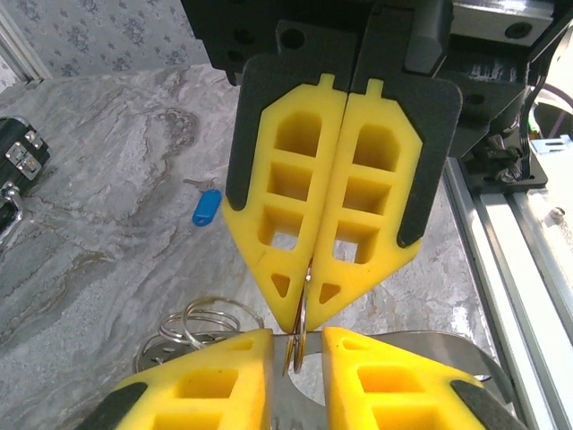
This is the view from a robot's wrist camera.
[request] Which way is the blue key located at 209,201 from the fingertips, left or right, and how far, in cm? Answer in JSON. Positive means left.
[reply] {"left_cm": 9.0}
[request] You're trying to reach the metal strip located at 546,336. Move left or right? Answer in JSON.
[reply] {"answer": "right"}
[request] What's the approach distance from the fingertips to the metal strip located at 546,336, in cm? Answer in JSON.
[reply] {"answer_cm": 11.7}
